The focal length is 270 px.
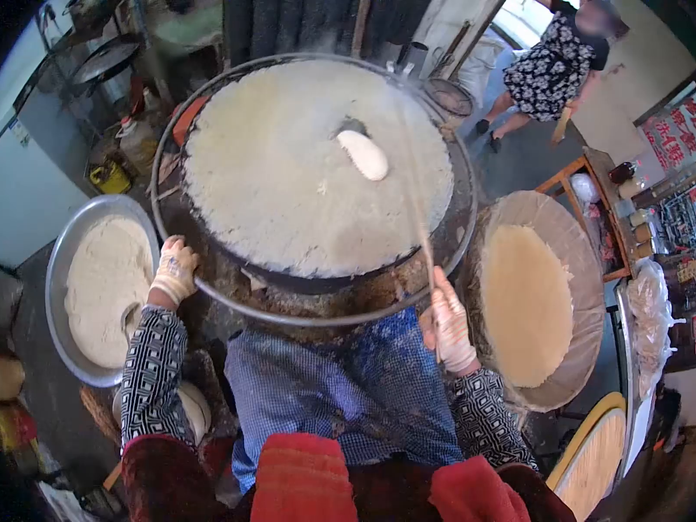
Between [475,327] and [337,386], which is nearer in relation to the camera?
[337,386]

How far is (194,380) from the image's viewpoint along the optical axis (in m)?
0.660

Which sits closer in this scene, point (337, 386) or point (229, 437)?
point (337, 386)

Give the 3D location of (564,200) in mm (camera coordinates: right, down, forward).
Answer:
(1278, -364, 1173)

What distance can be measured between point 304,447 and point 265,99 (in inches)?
26.65

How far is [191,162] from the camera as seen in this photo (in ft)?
1.526

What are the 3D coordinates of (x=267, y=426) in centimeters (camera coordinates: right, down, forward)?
(-15.7, 31.3, 42.3)

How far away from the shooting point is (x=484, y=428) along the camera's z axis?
0.320 meters

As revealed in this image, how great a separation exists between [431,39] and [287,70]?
2.989ft

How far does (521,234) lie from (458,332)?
0.693 meters

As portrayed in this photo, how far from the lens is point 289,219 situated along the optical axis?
1.567ft

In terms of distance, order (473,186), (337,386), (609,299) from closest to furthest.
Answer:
(337,386) → (473,186) → (609,299)

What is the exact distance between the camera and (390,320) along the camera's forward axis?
1.900 ft

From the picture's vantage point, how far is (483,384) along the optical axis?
350mm

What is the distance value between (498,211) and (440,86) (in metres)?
0.736

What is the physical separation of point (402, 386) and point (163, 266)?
1.673 ft

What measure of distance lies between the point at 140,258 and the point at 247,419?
1.836 ft

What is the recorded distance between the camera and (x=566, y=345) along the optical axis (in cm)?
76.9

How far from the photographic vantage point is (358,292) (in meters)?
0.979

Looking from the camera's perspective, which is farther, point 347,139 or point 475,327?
point 475,327

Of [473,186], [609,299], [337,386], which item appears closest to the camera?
[337,386]

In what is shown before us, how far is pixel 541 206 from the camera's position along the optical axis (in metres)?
0.785

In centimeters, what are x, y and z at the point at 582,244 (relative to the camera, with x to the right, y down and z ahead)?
(100.3, -6.9, 82.0)
